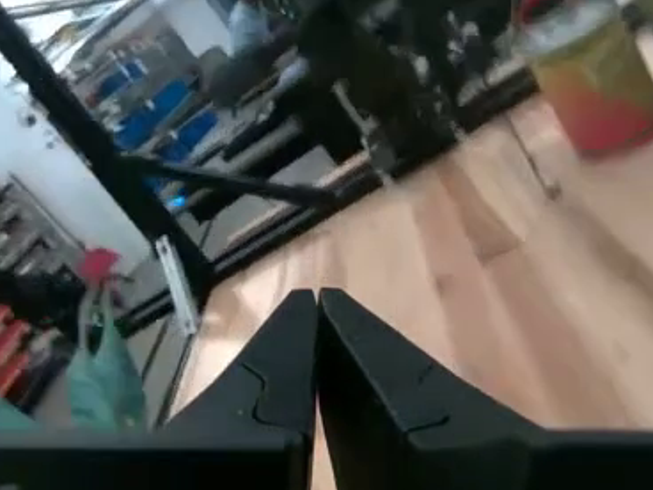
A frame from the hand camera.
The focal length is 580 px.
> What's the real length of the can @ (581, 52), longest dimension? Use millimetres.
113 millimetres
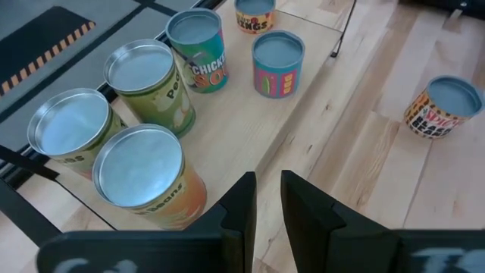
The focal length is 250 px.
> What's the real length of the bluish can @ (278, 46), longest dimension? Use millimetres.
84 millimetres
